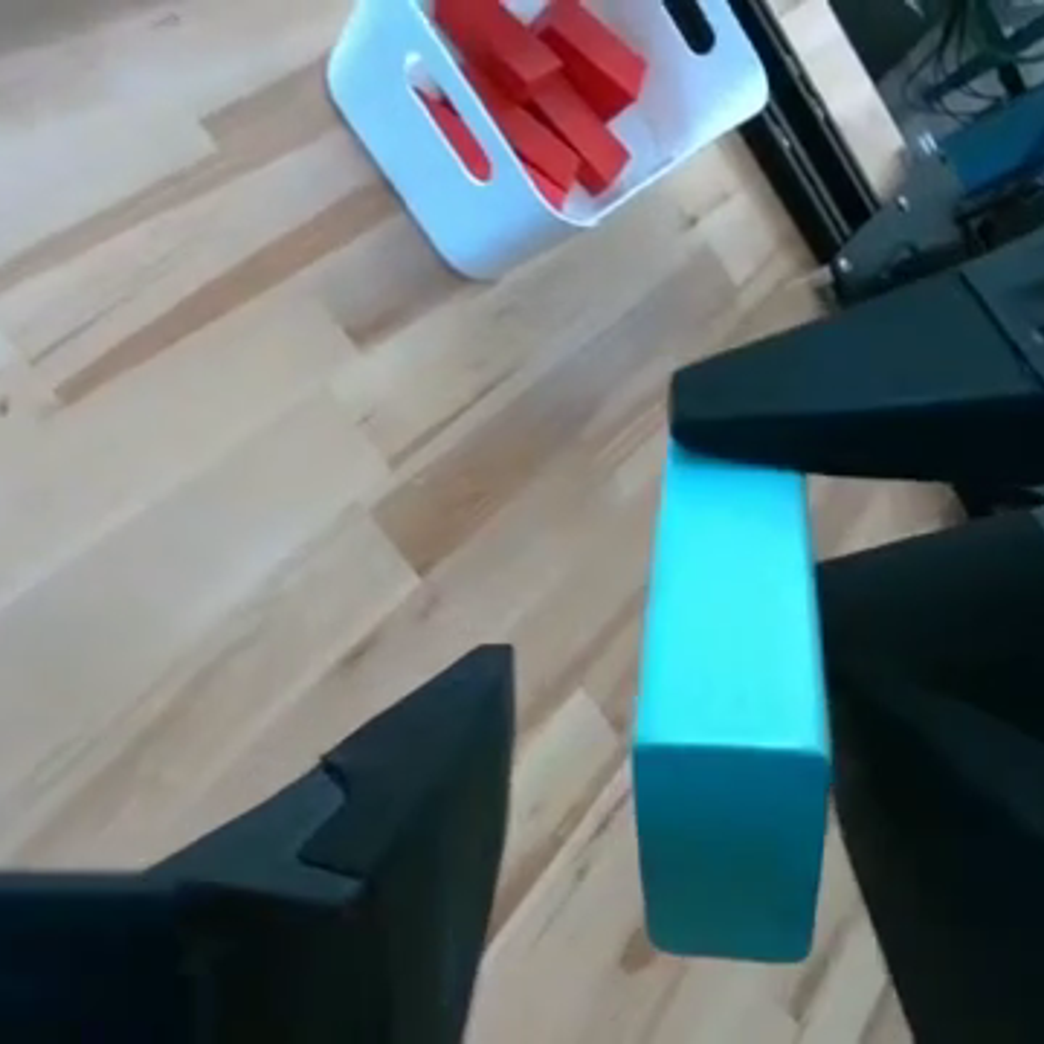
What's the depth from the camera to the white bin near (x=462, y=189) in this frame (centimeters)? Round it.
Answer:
The range from the camera to the white bin near (x=462, y=189) is 41 cm.
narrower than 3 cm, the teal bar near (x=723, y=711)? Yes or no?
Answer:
Yes.
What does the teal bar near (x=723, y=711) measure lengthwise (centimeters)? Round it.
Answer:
The estimated length of the teal bar near (x=723, y=711) is 5 cm.
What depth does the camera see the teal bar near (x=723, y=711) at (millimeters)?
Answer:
Measured from the camera, the teal bar near (x=723, y=711) is 73 mm away.
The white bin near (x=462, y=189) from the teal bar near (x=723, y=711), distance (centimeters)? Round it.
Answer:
The direct distance between the white bin near (x=462, y=189) and the teal bar near (x=723, y=711) works out to 38 cm.
